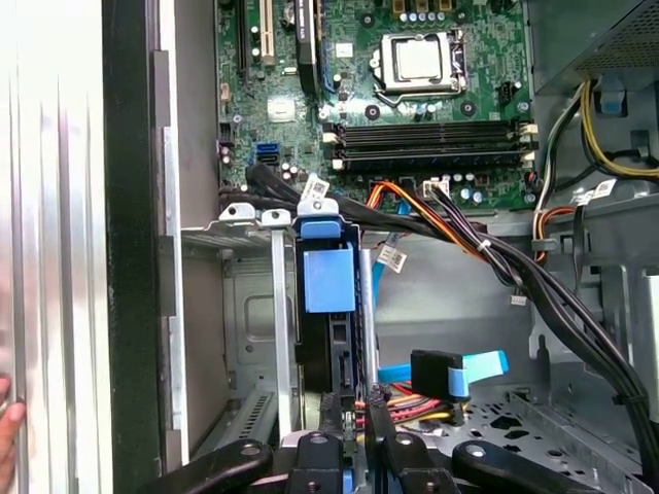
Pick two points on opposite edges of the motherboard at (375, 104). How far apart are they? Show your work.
Actual size ≈ 24.3 cm
Endpoints: (219, 104), (530, 104)
Size in pixels = 530 - 219 = 311 px
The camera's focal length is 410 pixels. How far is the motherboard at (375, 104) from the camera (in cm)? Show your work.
Distance = focal length * actual size / size in pixels = 410 * 24.3 / 311 = 32.0 cm
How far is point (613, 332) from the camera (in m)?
0.307
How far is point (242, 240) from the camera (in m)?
0.251
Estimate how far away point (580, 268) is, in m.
0.246
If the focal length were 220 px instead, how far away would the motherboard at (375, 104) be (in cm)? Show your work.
Distance = focal length * actual size / size in pixels = 220 * 24.3 / 311 = 17.2 cm
